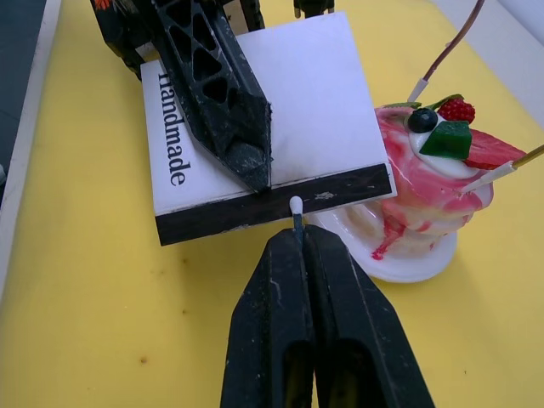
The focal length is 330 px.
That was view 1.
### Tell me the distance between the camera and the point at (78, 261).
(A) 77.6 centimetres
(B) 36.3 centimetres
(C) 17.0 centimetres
C

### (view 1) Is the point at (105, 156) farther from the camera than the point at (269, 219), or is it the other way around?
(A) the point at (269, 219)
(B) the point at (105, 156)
B

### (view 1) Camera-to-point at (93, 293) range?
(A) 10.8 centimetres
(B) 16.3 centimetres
B

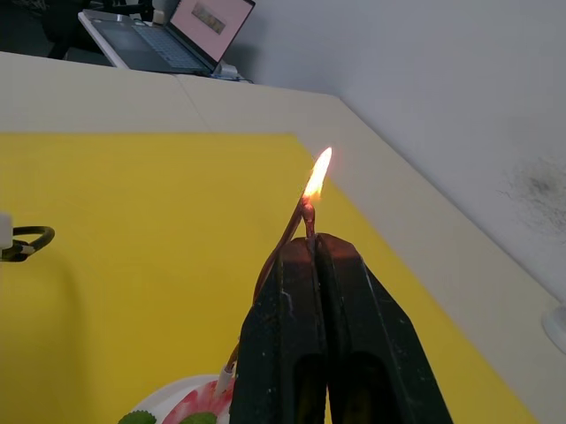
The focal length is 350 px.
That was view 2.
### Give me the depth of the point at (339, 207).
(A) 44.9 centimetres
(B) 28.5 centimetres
A

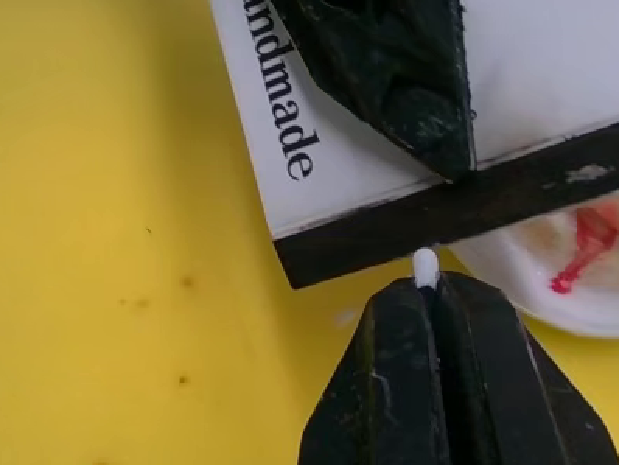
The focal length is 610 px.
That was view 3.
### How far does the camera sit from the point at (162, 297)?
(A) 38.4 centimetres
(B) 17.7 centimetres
B

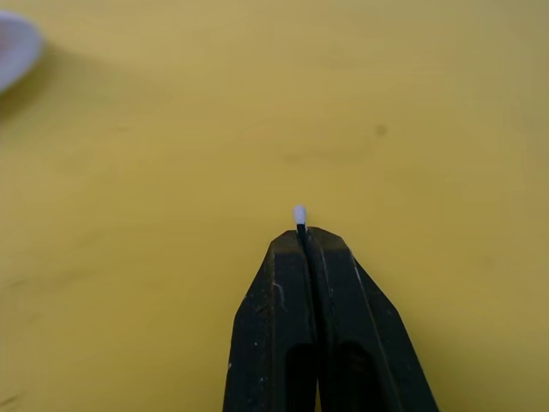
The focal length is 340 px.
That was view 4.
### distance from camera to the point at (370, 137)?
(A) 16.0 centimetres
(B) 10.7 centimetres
A

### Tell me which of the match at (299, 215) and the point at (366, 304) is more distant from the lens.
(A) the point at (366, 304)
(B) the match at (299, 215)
B

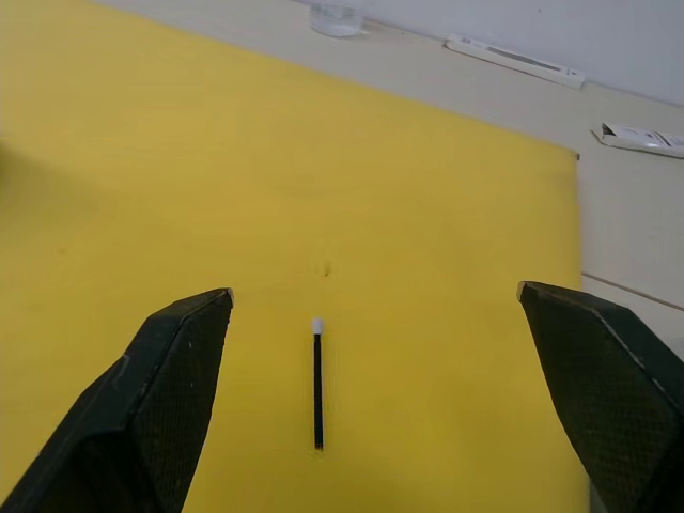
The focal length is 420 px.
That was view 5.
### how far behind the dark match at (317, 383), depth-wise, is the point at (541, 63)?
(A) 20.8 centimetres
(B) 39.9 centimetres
B

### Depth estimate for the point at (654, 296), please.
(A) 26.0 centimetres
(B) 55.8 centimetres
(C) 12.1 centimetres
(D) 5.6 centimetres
A

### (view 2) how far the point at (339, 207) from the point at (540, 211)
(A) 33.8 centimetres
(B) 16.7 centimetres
A

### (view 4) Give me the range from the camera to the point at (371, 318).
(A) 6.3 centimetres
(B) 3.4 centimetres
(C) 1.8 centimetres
A

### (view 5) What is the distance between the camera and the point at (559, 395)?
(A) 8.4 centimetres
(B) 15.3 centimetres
A

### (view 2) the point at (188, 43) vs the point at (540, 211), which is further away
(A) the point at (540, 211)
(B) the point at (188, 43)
B

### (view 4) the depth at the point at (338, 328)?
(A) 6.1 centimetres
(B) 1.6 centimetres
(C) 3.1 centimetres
A

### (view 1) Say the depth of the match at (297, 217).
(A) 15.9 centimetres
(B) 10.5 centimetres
B

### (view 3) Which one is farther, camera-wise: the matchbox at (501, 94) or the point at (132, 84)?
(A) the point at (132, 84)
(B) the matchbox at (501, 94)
A

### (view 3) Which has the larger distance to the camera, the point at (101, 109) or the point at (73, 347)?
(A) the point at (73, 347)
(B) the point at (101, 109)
B

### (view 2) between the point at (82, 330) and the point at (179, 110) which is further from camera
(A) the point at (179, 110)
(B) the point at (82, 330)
A

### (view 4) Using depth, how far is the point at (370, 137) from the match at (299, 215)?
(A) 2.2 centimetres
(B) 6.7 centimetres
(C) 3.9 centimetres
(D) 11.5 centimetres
B

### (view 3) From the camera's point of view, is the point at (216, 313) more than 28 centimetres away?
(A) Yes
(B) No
B

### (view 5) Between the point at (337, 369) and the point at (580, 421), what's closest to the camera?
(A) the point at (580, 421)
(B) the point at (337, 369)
A

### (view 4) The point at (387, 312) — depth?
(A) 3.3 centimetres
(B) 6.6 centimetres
B

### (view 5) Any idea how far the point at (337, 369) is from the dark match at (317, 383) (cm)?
1.1 centimetres

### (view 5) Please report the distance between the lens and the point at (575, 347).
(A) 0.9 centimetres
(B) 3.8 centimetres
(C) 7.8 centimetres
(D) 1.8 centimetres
C

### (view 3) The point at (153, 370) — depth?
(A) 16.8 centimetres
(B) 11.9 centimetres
A

